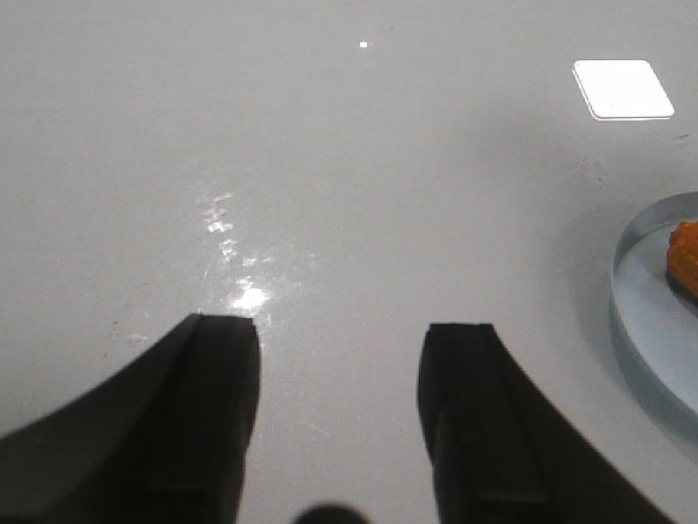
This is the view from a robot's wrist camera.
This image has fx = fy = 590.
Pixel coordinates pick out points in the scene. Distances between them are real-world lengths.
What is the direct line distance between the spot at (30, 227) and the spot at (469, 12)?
About 420 mm.
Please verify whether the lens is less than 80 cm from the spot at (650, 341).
Yes.
